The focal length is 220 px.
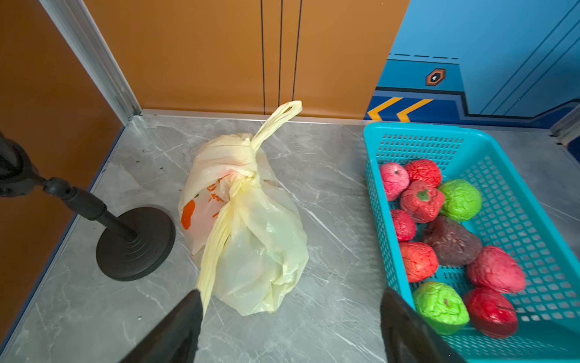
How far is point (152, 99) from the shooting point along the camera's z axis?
1.853 ft

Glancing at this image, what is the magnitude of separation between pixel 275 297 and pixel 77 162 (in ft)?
1.429

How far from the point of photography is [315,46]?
465 mm

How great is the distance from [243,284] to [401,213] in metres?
0.281

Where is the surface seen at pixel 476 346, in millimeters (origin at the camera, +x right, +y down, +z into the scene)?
(239, 197, 285)

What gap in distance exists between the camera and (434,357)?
0.062m

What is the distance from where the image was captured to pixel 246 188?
296 mm

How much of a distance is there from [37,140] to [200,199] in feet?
0.949

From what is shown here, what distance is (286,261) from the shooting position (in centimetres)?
31.4

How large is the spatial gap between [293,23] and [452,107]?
0.476 meters

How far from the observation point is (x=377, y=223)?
40.2 cm

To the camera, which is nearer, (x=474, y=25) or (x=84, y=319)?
(x=84, y=319)

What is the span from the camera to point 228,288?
0.287 metres

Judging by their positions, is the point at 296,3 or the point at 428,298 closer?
the point at 428,298

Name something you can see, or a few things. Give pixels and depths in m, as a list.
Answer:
- yellow plastic bag (255, 242): 0.287 m
- black microphone stand (134, 245): 0.366 m

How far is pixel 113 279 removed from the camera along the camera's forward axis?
0.356 metres

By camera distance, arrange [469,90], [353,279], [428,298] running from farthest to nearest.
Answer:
[469,90], [353,279], [428,298]

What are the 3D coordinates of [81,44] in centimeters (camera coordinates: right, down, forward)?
(-39.7, -24.4, 42.4)
